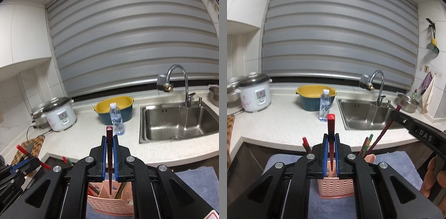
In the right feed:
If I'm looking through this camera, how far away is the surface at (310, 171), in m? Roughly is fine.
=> 0.06 m or so.
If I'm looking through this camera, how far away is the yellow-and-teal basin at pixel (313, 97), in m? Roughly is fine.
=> 0.59 m or so.
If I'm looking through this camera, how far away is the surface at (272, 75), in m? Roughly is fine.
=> 0.79 m or so.
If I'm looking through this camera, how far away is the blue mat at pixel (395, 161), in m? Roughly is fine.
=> 0.41 m or so.
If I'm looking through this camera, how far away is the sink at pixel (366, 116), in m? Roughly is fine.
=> 0.98 m or so.
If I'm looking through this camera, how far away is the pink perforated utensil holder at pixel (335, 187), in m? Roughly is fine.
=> 0.23 m or so.
